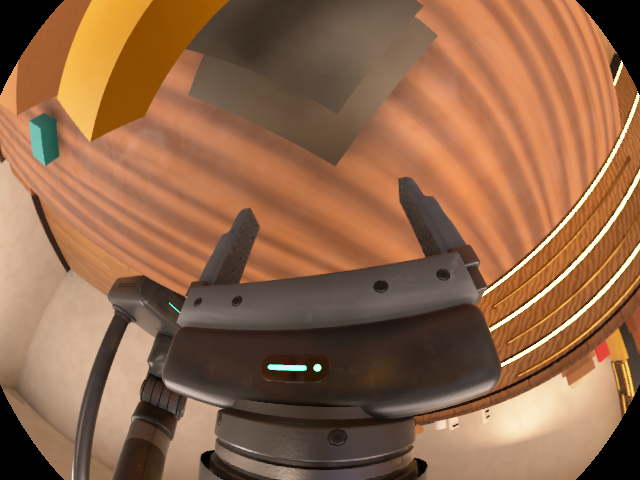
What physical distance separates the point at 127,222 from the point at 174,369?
1.016 feet

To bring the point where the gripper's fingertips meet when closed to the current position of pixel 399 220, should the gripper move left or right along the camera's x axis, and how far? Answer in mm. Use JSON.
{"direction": "right", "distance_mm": 82}

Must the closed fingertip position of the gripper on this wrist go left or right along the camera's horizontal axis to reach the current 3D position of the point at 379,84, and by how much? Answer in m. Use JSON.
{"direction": "right", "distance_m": 0.037}

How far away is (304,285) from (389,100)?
0.154 m

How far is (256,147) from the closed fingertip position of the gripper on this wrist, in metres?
0.081

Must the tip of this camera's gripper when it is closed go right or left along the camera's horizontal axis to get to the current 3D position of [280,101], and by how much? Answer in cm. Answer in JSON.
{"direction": "left", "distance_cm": 2.9}

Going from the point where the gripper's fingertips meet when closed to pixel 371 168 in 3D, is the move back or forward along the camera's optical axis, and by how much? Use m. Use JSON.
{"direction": "forward", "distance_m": 0.025}

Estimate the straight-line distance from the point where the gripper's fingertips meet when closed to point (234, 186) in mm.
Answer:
100

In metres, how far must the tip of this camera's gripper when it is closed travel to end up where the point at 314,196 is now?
0.051

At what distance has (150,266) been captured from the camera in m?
0.295

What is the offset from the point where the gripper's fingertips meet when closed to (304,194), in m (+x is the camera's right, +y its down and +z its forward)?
(-0.017, -0.017, 0.047)

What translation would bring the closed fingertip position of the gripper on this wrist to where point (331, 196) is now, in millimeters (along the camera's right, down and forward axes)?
(8, -15, 47)

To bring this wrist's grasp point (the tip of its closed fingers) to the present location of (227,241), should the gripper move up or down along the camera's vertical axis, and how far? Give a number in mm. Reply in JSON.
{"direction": "down", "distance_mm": 28}

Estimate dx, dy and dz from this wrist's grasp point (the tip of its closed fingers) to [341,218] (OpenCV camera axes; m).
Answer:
(0.019, 0.005, 0.064)

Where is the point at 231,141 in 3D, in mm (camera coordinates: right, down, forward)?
(-79, -88, 163)

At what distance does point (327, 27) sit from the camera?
0.113 feet

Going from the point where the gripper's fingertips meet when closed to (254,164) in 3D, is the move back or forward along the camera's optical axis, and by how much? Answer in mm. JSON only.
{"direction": "forward", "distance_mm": 26}

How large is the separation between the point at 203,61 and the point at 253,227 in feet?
0.444

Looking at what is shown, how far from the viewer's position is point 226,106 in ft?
0.397

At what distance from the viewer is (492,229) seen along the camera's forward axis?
0.213 meters
